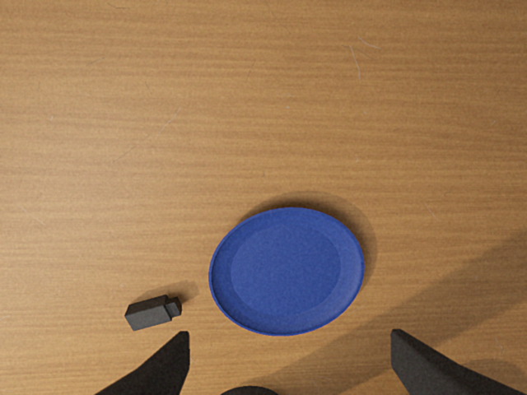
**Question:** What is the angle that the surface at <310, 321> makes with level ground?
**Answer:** approximately 23 degrees

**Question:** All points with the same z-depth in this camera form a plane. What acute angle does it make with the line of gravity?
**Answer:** approximately 65 degrees

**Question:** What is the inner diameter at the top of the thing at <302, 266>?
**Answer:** approximately 14 centimeters

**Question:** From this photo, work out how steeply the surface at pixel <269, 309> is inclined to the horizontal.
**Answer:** approximately 1 degree

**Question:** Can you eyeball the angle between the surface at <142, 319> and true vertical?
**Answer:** approximately 90 degrees

